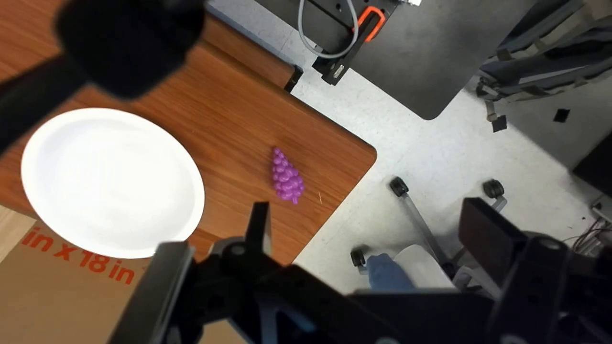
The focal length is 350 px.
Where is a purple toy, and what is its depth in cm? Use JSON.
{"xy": [287, 178], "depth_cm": 47.5}
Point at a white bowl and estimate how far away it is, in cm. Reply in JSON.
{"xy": [112, 183], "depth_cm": 48.6}
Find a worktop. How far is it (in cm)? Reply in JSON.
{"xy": [230, 109], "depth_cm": 45.9}
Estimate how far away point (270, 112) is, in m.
0.465
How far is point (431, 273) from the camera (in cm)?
111.3
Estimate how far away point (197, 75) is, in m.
0.436
